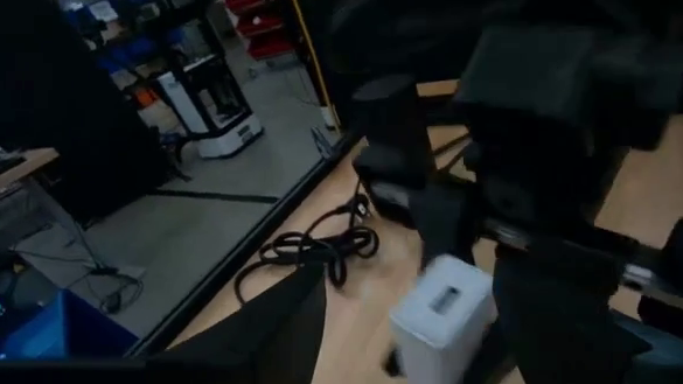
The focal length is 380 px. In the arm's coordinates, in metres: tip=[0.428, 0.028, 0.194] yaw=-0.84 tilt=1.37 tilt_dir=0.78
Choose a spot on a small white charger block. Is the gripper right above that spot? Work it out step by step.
Small white charger block: pixel (444, 313)
Spot straight below the gripper: (427, 344)
Error right in the picture ≈ 0.008 m
Error up in the picture ≈ 0.010 m
Picture right, in the arm's axes = (cos(yaw), sin(yaw)) = (cos(-0.84), sin(-0.84)) = (0.667, -0.745)
Picture up, in the arm's axes = (-sin(yaw), cos(yaw)) = (0.745, 0.667)
Move = error right × picture right + error up × picture up = 0.008 × (0.667, -0.745) + 0.010 × (0.745, 0.667) = (0.013, 0.001) m
Goal = tip + move = (0.428, 0.028) + (0.013, 0.001) = (0.441, 0.029) m
Distance to move = √(0.013² + 0.001²) = 0.013 m
Lined up (within 0.02 m)? 0.013 < 0.02, so yes
